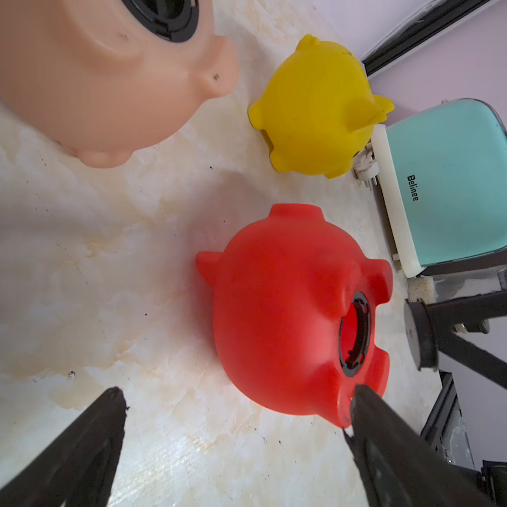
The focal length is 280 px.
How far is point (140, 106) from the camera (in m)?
0.114
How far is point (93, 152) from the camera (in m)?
0.142
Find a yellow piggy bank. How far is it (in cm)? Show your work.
Pixel: (313, 110)
Opposite edges: (270, 79), (364, 148)
Size in the image = √((364 − 270)² + (148 − 79)²) = 117 px
Actual size ≈ 10.8 cm
Depth = focal length × actual size / size in the image = 280 × 10.8 / 117 = 25.8 cm
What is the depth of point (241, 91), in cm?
29.6
